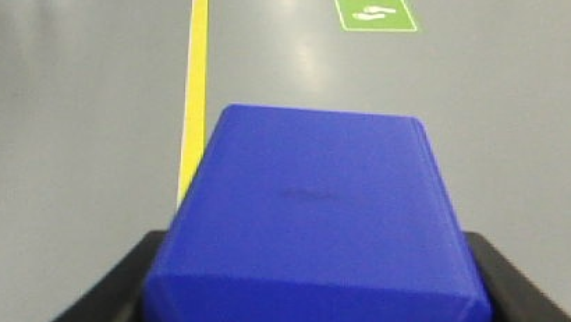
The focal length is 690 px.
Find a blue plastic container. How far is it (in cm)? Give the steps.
Pixel: (315, 292)
Opposite edges: (145, 286), (481, 284)
Size in the image = √((481 − 145)² + (286 − 284)²) = 336 px
True size ≈ 4.5 cm
Distance from the camera = focal length × true size ÷ size in the image = 690 × 4.5 ÷ 336 = 9.2 cm
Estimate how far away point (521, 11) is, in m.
2.578
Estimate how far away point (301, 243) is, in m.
0.101
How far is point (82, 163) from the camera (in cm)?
167.2
